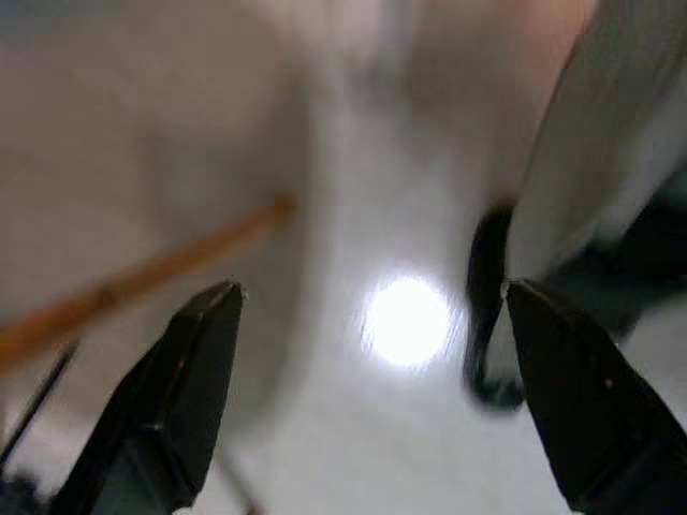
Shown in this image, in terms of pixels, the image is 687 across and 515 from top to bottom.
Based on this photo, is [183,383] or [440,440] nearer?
[183,383]

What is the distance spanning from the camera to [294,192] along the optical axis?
48.7 centimetres

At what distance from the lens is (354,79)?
0.46 meters

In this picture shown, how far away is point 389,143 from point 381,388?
27.6 cm

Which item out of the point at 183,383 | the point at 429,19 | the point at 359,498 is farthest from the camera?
the point at 359,498

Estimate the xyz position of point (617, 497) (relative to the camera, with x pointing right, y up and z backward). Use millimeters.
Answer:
(44, -39, -71)

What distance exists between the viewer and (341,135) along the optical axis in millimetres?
471

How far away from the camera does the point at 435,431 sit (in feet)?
1.62

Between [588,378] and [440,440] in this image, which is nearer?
[588,378]

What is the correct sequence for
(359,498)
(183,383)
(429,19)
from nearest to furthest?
(183,383), (429,19), (359,498)

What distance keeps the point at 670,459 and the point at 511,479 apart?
0.48m

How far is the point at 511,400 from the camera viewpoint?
1.572 ft

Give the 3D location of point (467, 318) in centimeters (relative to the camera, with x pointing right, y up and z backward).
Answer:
(13.2, -6.7, -47.6)

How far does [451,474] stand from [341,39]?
0.49 metres

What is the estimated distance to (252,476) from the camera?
1.786ft

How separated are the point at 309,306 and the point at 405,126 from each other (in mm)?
226

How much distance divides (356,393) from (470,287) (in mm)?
180

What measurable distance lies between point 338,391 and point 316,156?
0.891ft

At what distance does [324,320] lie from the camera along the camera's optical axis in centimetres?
50.6

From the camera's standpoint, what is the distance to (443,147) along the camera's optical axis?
1.490ft

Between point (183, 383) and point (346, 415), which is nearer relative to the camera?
point (183, 383)

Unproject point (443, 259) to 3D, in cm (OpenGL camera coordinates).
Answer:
(10.5, -0.2, -47.1)

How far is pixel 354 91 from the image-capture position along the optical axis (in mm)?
460
